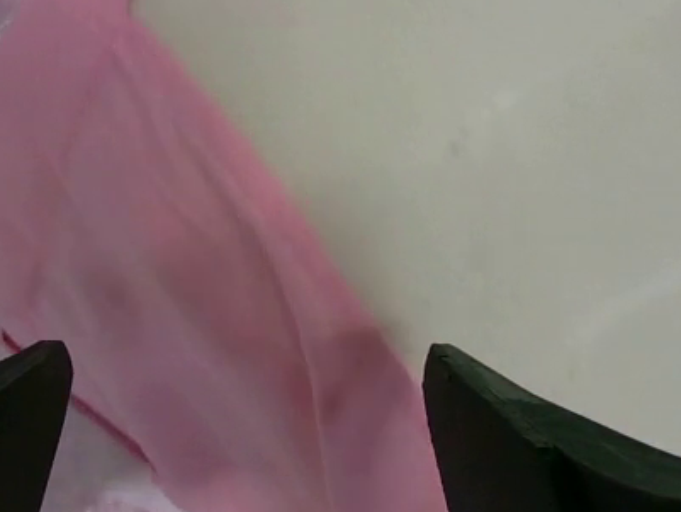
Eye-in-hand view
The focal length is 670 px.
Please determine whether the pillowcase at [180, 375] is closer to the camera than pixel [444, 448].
no
